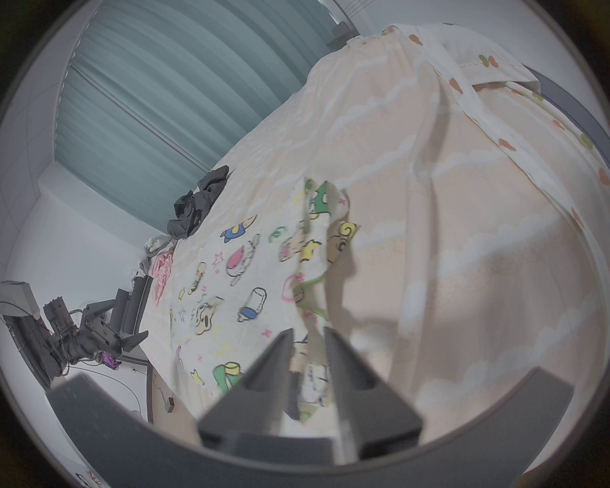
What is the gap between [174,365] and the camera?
251mm

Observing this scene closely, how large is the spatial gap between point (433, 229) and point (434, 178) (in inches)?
2.01

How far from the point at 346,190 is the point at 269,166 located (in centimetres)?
24.4

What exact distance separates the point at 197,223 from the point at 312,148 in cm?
53.4

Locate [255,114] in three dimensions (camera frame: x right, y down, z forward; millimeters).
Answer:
(-407, -1079, 1119)

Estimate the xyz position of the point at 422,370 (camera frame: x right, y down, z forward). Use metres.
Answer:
(0.069, 0.073, 0.068)

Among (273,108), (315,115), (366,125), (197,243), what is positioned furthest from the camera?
(273,108)

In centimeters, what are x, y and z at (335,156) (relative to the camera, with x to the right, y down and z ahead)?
(3.9, -11.0, 18.9)

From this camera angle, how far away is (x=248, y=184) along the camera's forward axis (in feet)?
1.250

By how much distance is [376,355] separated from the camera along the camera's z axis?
8.9 cm

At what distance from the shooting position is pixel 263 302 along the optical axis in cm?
13.4

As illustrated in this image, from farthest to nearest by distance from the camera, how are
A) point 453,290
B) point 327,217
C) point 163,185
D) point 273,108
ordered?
point 163,185 > point 273,108 > point 327,217 > point 453,290

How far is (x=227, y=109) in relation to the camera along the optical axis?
1048mm

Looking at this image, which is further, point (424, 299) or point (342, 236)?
point (342, 236)

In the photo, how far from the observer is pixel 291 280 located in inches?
4.46

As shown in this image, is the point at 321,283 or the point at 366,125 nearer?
the point at 321,283

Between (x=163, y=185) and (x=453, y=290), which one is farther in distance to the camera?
(x=163, y=185)

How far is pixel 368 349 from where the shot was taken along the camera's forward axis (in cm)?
9.3

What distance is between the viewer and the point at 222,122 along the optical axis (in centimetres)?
112.9

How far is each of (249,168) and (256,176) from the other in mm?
126

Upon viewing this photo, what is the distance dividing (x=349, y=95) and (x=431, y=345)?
0.937ft

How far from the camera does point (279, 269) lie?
0.140 m

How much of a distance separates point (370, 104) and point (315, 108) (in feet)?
0.496
